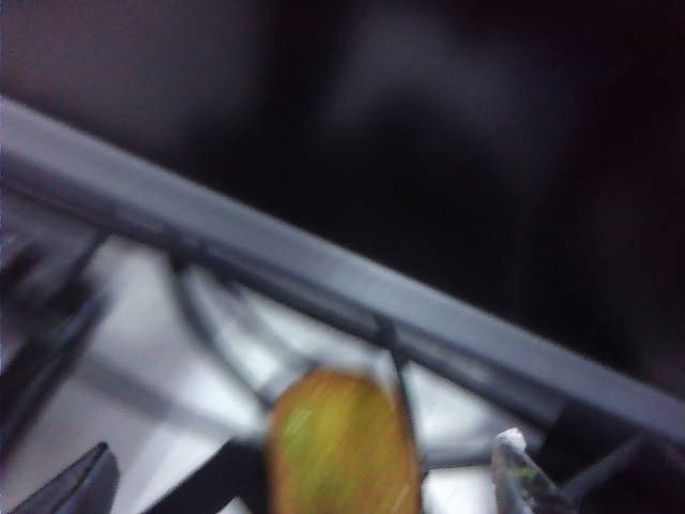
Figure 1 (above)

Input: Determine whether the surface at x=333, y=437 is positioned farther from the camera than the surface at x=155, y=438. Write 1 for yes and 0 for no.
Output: 0
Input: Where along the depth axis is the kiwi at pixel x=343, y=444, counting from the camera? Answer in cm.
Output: I'd estimate 17.3 centimetres.
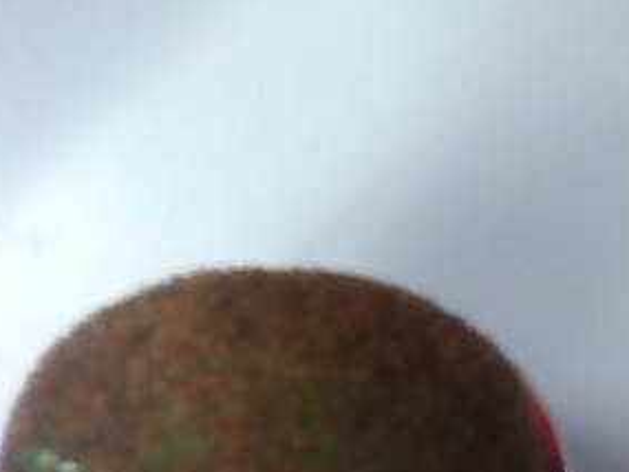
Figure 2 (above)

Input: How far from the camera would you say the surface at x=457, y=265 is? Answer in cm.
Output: I'd say 23.7 centimetres.
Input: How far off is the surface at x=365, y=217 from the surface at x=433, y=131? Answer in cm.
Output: Close to 2.8 centimetres.
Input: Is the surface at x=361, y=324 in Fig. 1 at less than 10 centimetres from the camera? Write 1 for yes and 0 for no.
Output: 0
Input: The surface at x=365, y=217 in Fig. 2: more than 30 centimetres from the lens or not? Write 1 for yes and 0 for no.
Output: 0
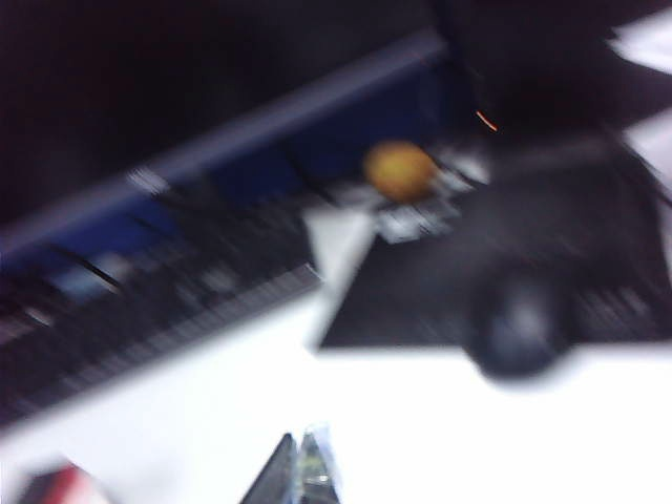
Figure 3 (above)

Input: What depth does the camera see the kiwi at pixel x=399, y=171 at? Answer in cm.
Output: 47.5 centimetres.
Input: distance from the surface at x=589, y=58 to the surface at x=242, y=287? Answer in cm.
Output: It's about 37.6 centimetres.
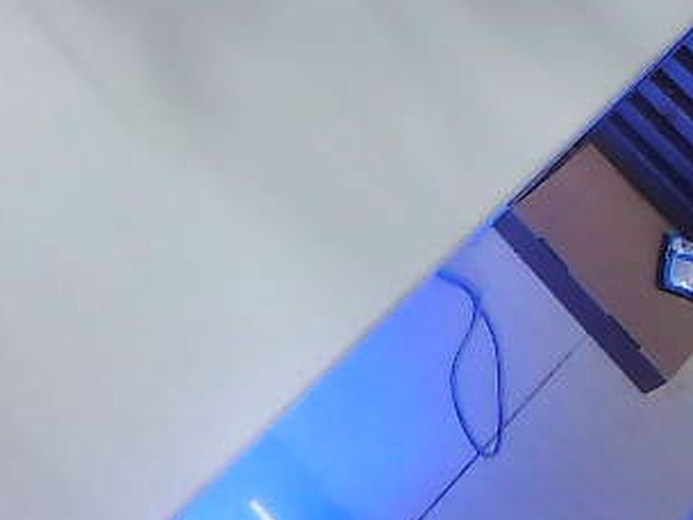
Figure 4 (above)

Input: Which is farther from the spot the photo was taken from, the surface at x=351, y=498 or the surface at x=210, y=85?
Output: It's the surface at x=351, y=498.
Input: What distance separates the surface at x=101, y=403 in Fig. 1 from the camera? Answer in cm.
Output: 20.5 centimetres or so.
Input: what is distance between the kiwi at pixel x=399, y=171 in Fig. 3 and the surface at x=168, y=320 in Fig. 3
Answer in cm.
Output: Just about 26.0 centimetres.
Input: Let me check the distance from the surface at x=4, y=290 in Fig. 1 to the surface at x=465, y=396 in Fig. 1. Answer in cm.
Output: That's roughly 21.3 centimetres.
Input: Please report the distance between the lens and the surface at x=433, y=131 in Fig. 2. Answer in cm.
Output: It's roughly 25.0 centimetres from the lens.
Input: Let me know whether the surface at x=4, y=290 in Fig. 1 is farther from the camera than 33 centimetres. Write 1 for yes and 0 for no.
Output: 0
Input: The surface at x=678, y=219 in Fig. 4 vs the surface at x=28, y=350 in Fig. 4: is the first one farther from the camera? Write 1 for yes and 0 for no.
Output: 1
